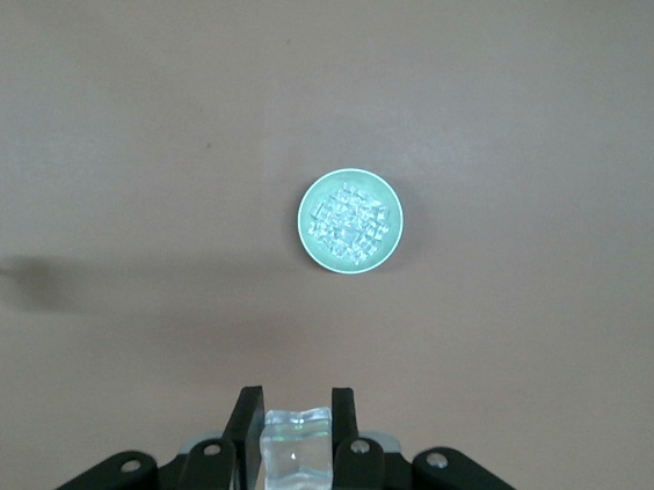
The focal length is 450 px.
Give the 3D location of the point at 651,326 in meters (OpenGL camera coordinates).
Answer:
(0.473, -0.119, -0.649)

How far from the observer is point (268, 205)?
0.628 metres

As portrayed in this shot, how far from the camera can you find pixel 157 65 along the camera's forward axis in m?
0.606

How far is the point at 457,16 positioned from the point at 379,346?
46.9 centimetres

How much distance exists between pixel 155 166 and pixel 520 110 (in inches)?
20.01

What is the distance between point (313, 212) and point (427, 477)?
513 millimetres

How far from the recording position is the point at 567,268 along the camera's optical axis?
639 millimetres

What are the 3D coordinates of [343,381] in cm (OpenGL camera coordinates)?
(2.5, -20.1, -65.6)

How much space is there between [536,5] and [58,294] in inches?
30.61

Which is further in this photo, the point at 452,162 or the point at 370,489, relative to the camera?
the point at 452,162

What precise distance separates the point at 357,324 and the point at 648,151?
474mm

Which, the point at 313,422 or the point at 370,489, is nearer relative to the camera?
the point at 370,489

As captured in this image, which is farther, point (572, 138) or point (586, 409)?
point (586, 409)

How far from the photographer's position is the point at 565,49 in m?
0.607

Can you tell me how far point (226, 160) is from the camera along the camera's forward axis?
621 mm

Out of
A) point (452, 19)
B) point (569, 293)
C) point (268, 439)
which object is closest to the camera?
point (268, 439)

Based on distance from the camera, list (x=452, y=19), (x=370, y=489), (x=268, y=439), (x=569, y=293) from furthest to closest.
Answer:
1. (x=569, y=293)
2. (x=452, y=19)
3. (x=268, y=439)
4. (x=370, y=489)

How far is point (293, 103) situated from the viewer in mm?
614

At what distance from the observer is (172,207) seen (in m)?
0.628

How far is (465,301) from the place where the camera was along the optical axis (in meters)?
0.644

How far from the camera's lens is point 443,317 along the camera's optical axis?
64.6 centimetres

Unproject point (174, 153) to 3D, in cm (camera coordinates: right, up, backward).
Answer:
(-21.1, 12.7, -61.9)

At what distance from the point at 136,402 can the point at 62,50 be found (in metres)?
0.507
